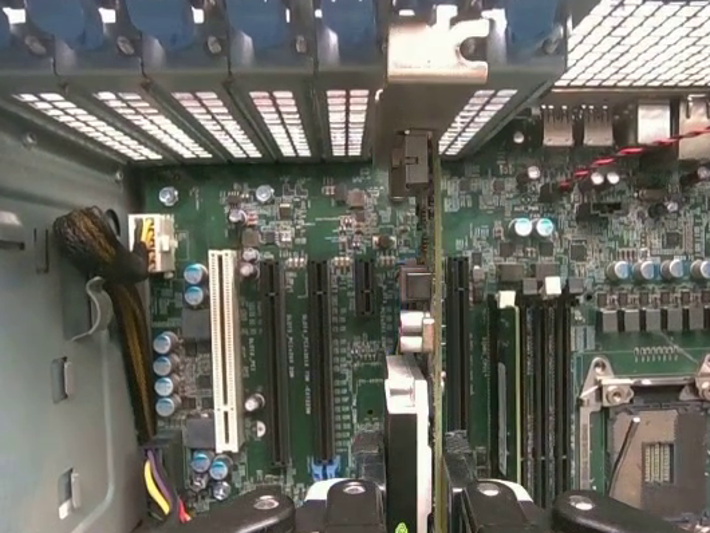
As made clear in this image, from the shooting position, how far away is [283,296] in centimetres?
23.3

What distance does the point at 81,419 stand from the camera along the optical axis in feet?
0.618

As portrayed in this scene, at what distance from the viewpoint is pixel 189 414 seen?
23.4 cm

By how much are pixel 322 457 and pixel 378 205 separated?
0.115 metres

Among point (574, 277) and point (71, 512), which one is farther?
point (574, 277)

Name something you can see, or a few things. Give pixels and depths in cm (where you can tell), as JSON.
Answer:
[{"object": "gpu", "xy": [407, 415]}, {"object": "open processor socket", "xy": [650, 451], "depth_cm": 23.6}, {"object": "motherboard", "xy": [315, 229], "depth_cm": 23.6}]

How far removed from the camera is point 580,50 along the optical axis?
0.167m

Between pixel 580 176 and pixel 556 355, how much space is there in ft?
0.264

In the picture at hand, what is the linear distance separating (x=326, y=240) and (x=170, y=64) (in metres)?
0.119

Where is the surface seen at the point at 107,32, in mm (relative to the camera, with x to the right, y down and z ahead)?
(-56, -53, 125)

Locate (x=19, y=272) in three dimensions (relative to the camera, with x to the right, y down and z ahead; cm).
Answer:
(-9.8, 0.2, 15.8)

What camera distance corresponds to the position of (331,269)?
0.776ft

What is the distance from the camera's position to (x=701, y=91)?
20.5 centimetres

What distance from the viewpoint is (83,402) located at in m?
0.191

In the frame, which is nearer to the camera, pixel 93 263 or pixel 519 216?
pixel 93 263

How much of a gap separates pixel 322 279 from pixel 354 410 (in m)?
0.061

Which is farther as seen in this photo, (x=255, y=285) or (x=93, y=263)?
(x=255, y=285)

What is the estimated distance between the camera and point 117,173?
22.4 centimetres
